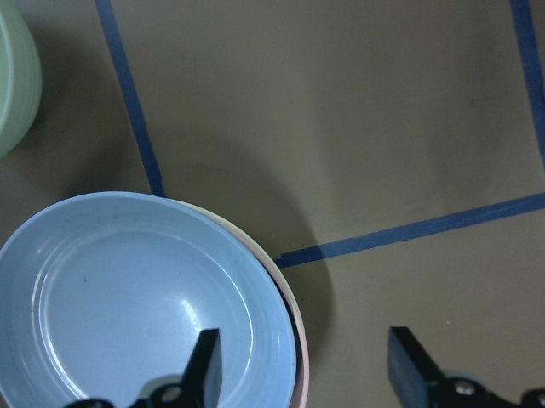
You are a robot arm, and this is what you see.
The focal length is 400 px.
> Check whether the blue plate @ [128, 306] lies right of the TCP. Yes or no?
No.
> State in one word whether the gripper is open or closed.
Open
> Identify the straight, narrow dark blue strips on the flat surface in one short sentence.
They look like strips of blue tape stuck to the surface.
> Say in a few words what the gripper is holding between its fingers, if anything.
Nothing
